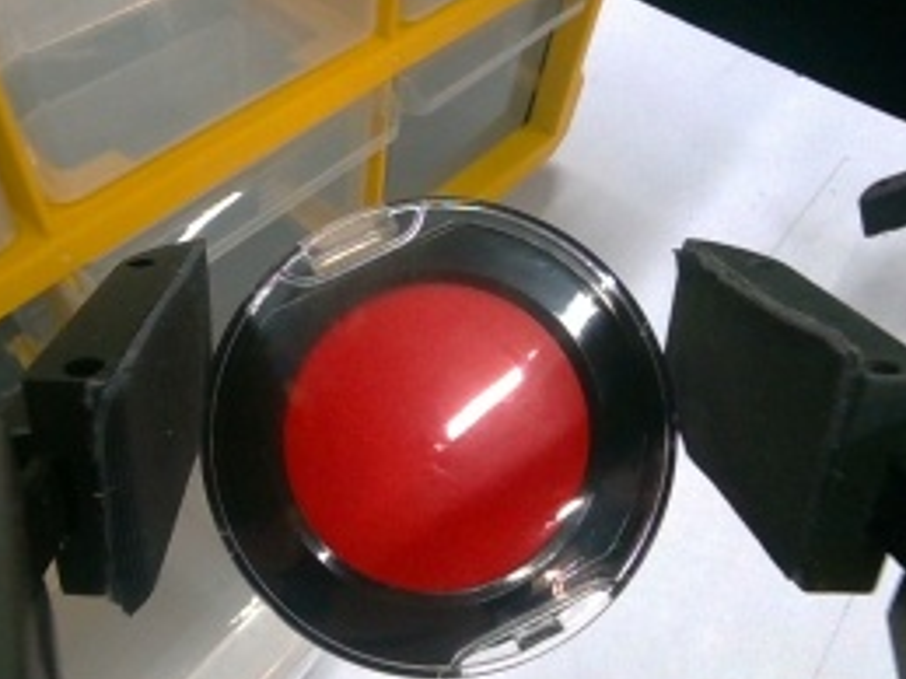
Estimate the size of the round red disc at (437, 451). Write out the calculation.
Real size ≈ 3.6 cm
Opposite edges: (437, 285), (437, 593)
Size in the image = 593 - 285 = 308 px
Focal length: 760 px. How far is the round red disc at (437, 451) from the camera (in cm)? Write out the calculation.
Distance from the camera = focal length * real size / size in the image = 760 * 3.6 / 308 = 8.9 cm
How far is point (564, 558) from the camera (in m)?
0.088
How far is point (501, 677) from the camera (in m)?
0.242
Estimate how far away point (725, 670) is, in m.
0.249
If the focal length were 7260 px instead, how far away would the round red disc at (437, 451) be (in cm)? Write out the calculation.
Distance from the camera = focal length * real size / size in the image = 7260 * 3.6 / 308 = 84.9 cm
